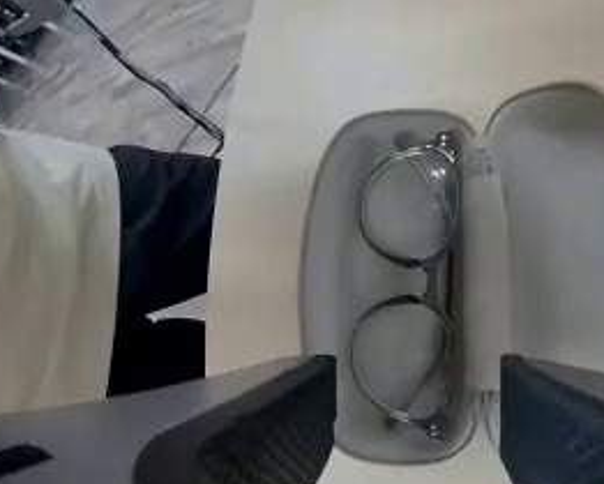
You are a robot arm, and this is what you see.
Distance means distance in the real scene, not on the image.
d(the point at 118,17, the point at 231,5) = 1.50 m.
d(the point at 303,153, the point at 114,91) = 2.54 m.
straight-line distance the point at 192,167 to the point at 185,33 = 1.95 m.
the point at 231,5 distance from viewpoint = 1.70 m.
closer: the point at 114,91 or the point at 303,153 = The point at 303,153.
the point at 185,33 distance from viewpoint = 1.90 m.
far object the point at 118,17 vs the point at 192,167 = The point at 118,17.
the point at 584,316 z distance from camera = 0.14 m.
